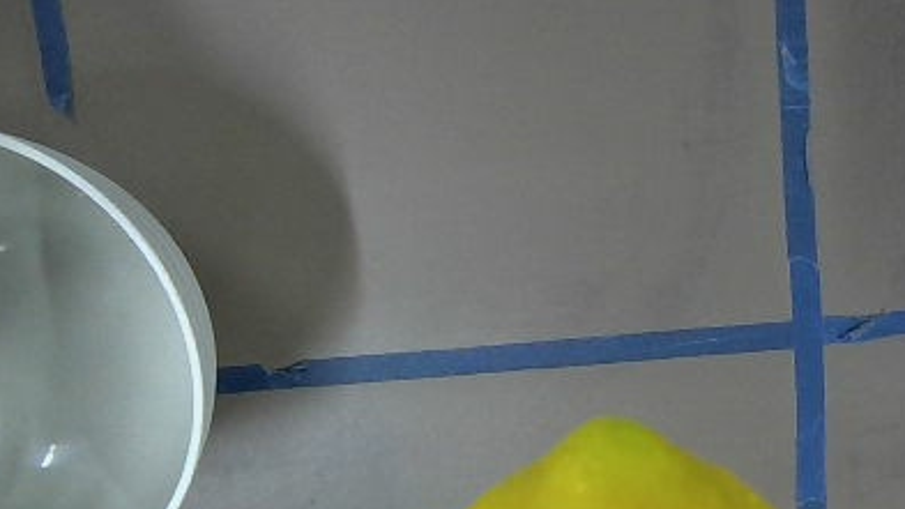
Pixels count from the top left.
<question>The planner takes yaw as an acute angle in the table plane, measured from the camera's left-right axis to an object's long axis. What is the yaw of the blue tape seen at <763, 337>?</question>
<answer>6 deg</answer>
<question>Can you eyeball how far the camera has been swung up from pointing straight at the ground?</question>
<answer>12 deg</answer>
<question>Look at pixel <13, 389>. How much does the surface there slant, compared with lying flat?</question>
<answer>7 deg</answer>
